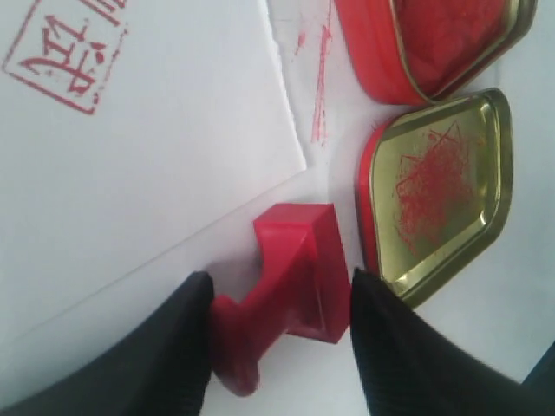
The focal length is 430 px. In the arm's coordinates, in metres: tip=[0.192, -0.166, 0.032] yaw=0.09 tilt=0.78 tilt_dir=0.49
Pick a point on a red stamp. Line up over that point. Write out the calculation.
Red stamp: pixel (64, 51)
Spot straight below the gripper: (282, 302)
Error right in the picture ≈ -0.049 m
Error up in the picture ≈ 0.064 m
Picture right, in the arm's axes = (cos(yaw), sin(yaw)) = (cos(0.09), sin(0.09)) = (0.996, 0.090)
Picture up, in the arm's axes = (-sin(yaw), cos(yaw)) = (-0.090, 0.996)
Move = error right × picture right + error up × picture up = -0.049 × (0.996, 0.090) + 0.064 × (-0.090, 0.996) = (-0.055, 0.059) m
New position = tip + move = (0.192, -0.166) + (-0.055, 0.059) = (0.137, -0.107) m
Distance to move = √((-0.055)² + 0.059²) = 0.081 m
Lined up already (within 0.02 m)? 0.081 ≥ 0.02, so no
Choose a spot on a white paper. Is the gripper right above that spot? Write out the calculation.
White paper: pixel (122, 164)
Spot straight below the gripper: (282, 302)
Error right in the picture ≈ -0.038 m
Error up in the picture ≈ 0.039 m
Picture right, in the arm's axes = (cos(yaw), sin(yaw)) = (cos(0.09), sin(0.09)) = (0.996, 0.090)
Picture up, in the arm's axes = (-sin(yaw), cos(yaw)) = (-0.090, 0.996)
Move = error right × picture right + error up × picture up = -0.038 × (0.996, 0.090) + 0.039 × (-0.090, 0.996) = (-0.041, 0.035) m
New position = tip + move = (0.192, -0.166) + (-0.041, 0.035) = (0.151, -0.131) m
Distance to move = √((-0.041)² + 0.035²) = 0.054 m
Lined up (within 0.02 m)? 0.054 ≥ 0.02, so no
